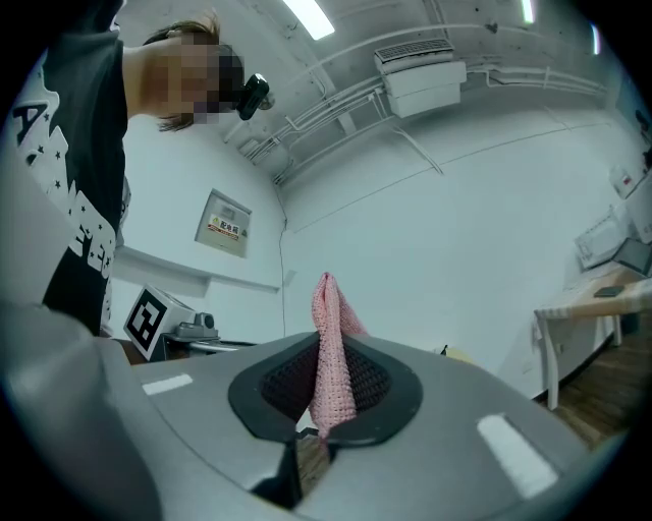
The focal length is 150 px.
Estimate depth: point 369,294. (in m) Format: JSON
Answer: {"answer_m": 1.130}
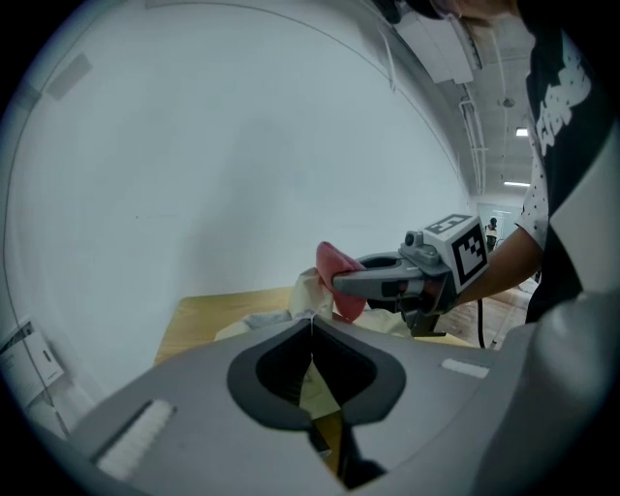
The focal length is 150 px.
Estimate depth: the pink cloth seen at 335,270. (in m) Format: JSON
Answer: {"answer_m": 0.179}
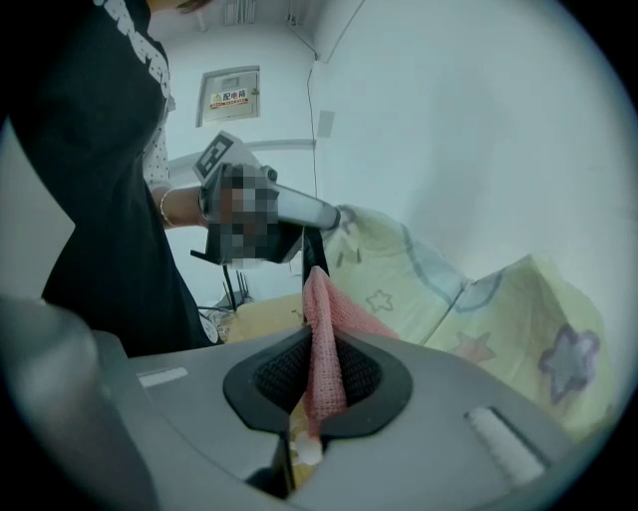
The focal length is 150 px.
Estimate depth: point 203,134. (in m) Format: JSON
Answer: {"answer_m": 0.713}
